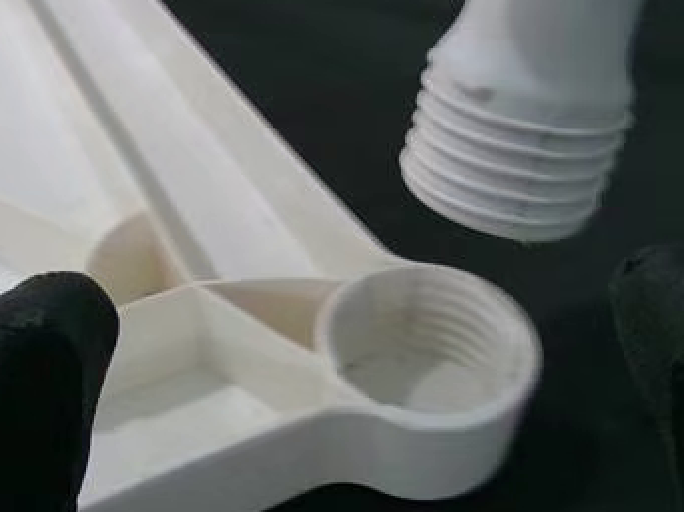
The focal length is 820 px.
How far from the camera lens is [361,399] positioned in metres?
0.200

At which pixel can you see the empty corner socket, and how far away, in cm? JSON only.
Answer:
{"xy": [429, 353], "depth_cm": 22.9}

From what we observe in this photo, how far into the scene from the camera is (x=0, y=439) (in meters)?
0.069

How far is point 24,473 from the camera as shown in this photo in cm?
7.2

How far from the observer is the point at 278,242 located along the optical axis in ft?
0.878

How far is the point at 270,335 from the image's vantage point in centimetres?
21.6

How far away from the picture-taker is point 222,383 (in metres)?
0.223

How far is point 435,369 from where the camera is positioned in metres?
0.227
